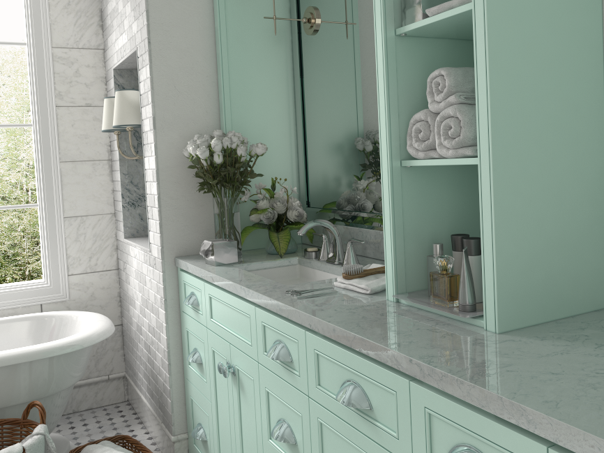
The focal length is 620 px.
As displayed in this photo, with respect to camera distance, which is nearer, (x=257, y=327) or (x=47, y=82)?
(x=257, y=327)

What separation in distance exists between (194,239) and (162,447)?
3.99ft

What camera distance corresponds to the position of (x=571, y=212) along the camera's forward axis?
66.6 inches

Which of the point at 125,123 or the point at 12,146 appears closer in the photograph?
the point at 125,123

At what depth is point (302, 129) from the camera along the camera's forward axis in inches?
133

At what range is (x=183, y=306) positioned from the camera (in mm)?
3185

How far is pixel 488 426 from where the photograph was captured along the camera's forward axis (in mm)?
1247

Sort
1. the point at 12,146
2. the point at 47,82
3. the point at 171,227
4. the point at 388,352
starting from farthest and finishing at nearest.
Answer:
the point at 12,146, the point at 47,82, the point at 171,227, the point at 388,352

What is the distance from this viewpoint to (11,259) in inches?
341

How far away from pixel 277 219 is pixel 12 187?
22.0 ft

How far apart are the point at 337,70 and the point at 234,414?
1.65m

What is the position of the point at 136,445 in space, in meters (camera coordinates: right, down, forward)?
(-0.82, 1.08, 3.14)

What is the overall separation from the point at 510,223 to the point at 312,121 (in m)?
1.85

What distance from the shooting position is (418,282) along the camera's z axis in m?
2.03

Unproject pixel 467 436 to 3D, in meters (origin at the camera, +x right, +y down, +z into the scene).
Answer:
(0.35, 0.44, 1.32)

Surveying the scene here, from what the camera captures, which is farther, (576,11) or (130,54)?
(130,54)

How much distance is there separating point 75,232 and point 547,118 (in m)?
3.35

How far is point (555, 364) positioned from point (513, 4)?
2.92 ft

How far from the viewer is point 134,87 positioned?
398cm

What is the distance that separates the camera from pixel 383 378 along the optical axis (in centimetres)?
157

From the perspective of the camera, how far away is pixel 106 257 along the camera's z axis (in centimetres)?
426

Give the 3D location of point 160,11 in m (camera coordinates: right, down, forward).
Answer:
(-0.72, -1.09, 3.11)

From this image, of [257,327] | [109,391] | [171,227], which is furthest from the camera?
[109,391]
